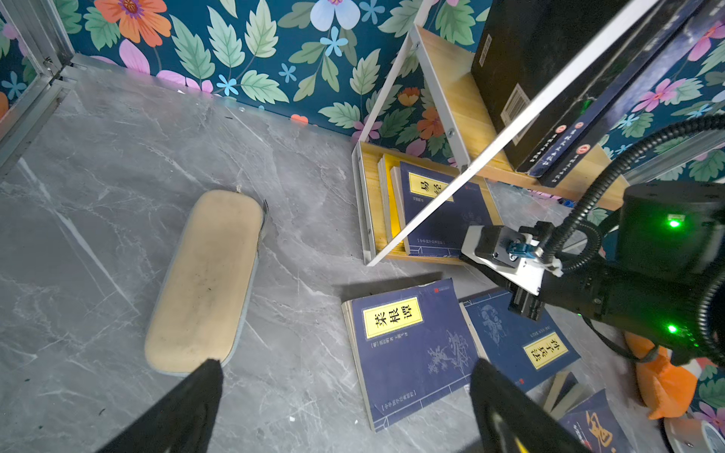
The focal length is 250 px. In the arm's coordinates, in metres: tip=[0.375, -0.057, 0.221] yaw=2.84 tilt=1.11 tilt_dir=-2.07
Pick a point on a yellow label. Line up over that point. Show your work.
Yellow label: pixel (386, 318)
Spot straight below the gripper: (267, 403)
Error right in the picture ≈ 0.129 m
Error up in the picture ≈ 0.084 m
Picture right, in the arm's axes = (cos(yaw), sin(yaw)) = (cos(2.84), sin(2.84)) = (-0.955, 0.297)
Picture up, in the arm's axes = (-sin(yaw), cos(yaw)) = (-0.297, -0.955)
Move = error right * picture right + error up * picture up = 0.129 * (-0.955, 0.297) + 0.084 * (-0.297, -0.955) = (-0.148, -0.042) m
Target = tip + move = (0.375, -0.057) + (-0.148, -0.042) = (0.227, -0.099) m
Distance to move = sqrt((-0.148)^2 + (-0.042)^2) = 0.154 m
Lined up before moving (within 0.02 m)? 0.154 >= 0.02, so no
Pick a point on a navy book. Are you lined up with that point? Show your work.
Navy book: pixel (414, 350)
Spot straight below the gripper: (267, 403)
Error right in the picture ≈ 0.172 m
Error up in the picture ≈ 0.053 m
Picture right, in the arm's axes = (cos(yaw), sin(yaw)) = (cos(2.84), sin(2.84)) = (-0.955, 0.297)
Picture up, in the arm's axes = (-sin(yaw), cos(yaw)) = (-0.297, -0.955)
Move = error right * picture right + error up * picture up = 0.172 * (-0.955, 0.297) + 0.053 * (-0.297, -0.955) = (-0.180, 0.000) m
Target = tip + move = (0.375, -0.057) + (-0.180, 0.000) = (0.195, -0.057) m
Distance to move = sqrt((-0.180)^2 + 0.000^2) = 0.180 m
Lined up (within 0.02 m)? 0.180 >= 0.02, so no
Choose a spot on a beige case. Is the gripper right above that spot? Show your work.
Beige case: pixel (197, 321)
Spot straight below the gripper: (267, 403)
Error right in the picture ≈ -0.075 m
Error up in the picture ≈ 0.055 m
Picture right, in the arm's axes = (cos(yaw), sin(yaw)) = (cos(2.84), sin(2.84)) = (-0.955, 0.297)
Picture up, in the arm's axes = (-sin(yaw), cos(yaw)) = (-0.297, -0.955)
Move = error right * picture right + error up * picture up = -0.075 * (-0.955, 0.297) + 0.055 * (-0.297, -0.955) = (0.055, -0.075) m
Target = tip + move = (0.375, -0.057) + (0.055, -0.075) = (0.430, -0.132) m
Distance to move = sqrt(0.055^2 + (-0.075)^2) = 0.093 m
Lined up (within 0.02 m)? 0.093 >= 0.02, so no
